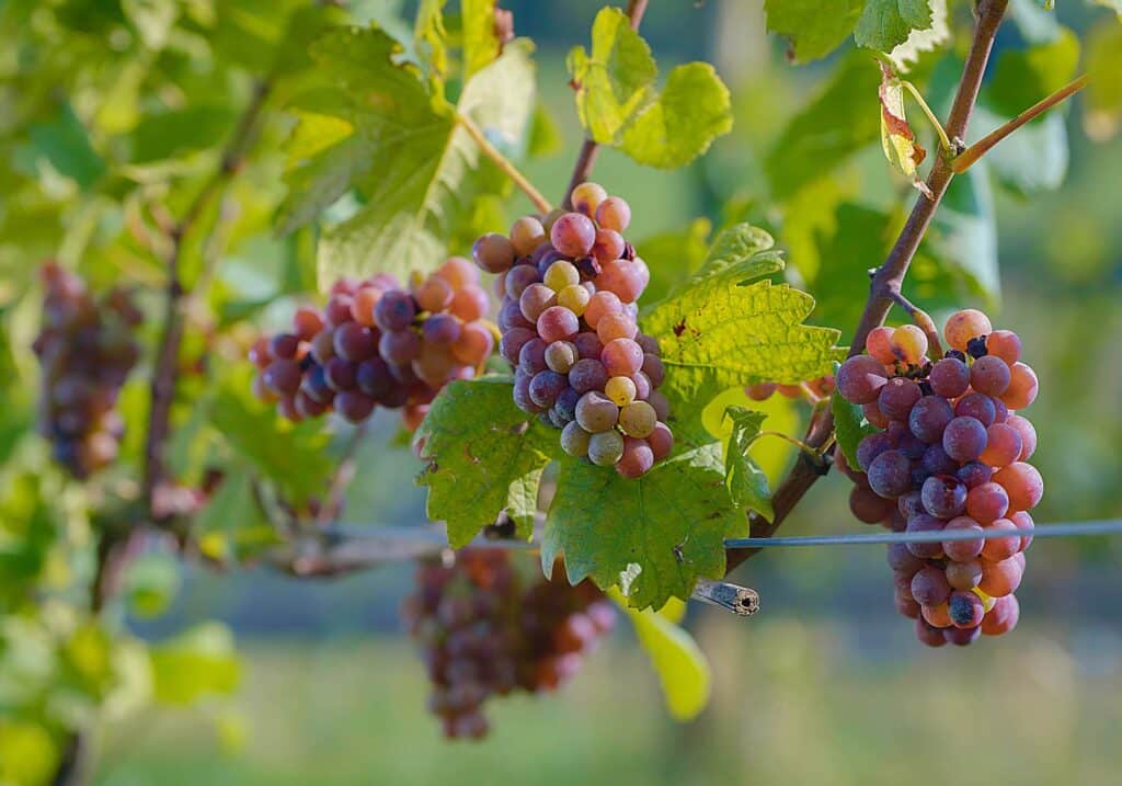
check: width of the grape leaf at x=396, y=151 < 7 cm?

No

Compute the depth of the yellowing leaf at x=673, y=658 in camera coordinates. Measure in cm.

About 84.1 cm from the camera.

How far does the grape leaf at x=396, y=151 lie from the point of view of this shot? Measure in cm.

Its depth is about 74.6 cm.

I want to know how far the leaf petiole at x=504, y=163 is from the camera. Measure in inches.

Roughly 28.3 in.

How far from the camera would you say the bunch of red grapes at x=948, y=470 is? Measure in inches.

I'd estimate 23.2 in.

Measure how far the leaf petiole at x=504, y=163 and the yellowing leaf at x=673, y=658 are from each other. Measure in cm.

I get 25.2 cm.

